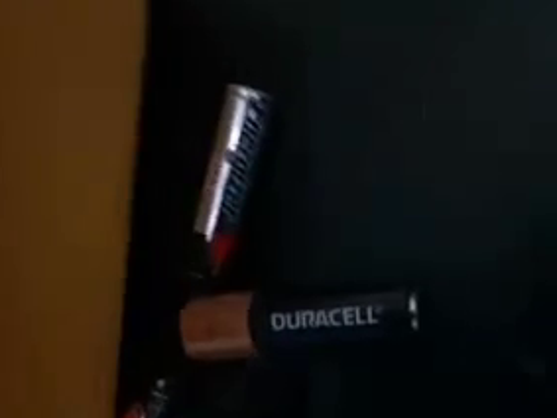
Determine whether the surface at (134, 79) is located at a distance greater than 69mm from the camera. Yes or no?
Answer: yes
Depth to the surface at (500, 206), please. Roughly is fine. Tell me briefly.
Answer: Roughly 120mm.
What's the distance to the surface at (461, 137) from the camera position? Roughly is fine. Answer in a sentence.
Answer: It's roughly 124mm from the lens.
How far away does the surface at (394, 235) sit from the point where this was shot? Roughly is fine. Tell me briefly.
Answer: About 129mm.
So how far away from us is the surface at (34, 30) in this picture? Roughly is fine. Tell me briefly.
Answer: Somewhere near 110mm.
